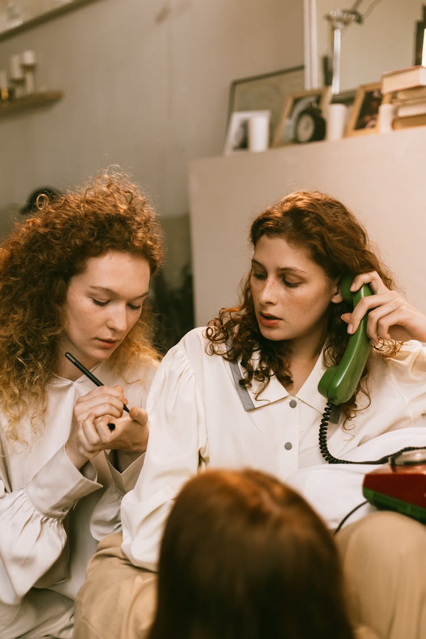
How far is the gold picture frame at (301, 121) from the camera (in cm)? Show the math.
Opposite edges: (304, 90), (304, 143)
Actual span: about 20.4 cm
Span in pixels = 143 - 90 = 53 px
Focal length: about 670 px
Distance = focal length * actual span / span in pixels = 670 * 20.4 / 53 = 257.9 cm
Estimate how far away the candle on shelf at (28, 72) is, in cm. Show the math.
Opposite edges: (26, 50), (32, 93)
Actual span: about 25.6 cm
Span in pixels = sqrt((32 - 26)^2 + (93 - 50)^2) = 43 px
Distance = focal length * actual span / span in pixels = 670 * 25.6 / 43 = 398.9 cm
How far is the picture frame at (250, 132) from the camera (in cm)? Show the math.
Opposite edges: (226, 132), (269, 132)
Actual span: about 17.8 cm
Span in pixels = 269 - 226 = 43 px
Distance = focal length * actual span / span in pixels = 670 * 17.8 / 43 = 277.3 cm
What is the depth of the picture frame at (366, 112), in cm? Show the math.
Opposite edges: (369, 83), (360, 134)
Actual span: about 17.9 cm
Span in pixels = sqrt((369 - 360)^2 + (134 - 83)^2) = 52 px
Distance = focal length * actual span / span in pixels = 670 * 17.9 / 52 = 230.6 cm
